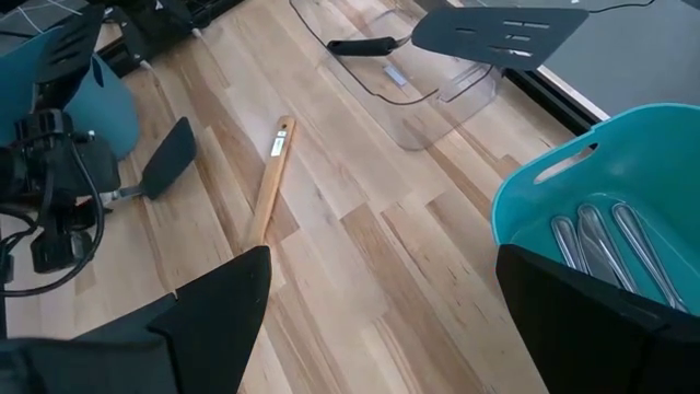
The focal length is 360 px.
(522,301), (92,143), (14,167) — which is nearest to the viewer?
(522,301)

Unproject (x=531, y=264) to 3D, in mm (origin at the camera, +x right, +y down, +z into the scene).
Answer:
(44, 17, 90)

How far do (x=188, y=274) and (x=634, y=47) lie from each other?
1744mm

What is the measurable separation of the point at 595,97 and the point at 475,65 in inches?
45.57

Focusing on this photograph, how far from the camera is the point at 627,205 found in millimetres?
350

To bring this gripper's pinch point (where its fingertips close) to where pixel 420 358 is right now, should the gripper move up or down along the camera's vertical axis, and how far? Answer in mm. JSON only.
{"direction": "down", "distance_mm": 139}

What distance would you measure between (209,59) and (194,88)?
6.2 cm

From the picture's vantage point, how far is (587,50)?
142.1cm

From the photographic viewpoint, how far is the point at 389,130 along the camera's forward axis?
1.506 ft

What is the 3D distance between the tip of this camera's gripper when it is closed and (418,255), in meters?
0.285

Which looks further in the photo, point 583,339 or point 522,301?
point 522,301

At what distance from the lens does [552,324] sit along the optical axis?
8.2cm

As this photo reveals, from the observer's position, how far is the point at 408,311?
1.194 feet

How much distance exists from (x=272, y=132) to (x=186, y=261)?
0.672 ft

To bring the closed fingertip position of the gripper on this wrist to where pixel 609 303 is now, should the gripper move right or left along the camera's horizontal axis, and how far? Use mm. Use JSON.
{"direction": "right", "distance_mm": 39}

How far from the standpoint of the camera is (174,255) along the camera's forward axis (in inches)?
17.91

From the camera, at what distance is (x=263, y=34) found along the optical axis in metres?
0.597

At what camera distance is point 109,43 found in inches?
25.48

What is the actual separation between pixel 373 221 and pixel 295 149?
0.505ft

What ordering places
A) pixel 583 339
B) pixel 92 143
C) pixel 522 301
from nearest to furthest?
pixel 583 339 → pixel 522 301 → pixel 92 143

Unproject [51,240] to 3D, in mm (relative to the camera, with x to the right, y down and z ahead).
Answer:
(-318, 46, 366)

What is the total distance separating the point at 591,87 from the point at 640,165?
1.283m

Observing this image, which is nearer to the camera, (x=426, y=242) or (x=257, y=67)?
(x=426, y=242)

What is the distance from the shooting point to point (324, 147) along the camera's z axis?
0.472 meters

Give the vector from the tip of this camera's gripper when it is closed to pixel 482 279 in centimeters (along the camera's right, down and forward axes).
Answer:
(11.8, 6.6, 25.1)

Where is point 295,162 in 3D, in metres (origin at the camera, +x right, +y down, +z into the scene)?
(-0.080, -0.045, 0.472)

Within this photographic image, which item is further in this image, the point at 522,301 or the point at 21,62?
the point at 21,62
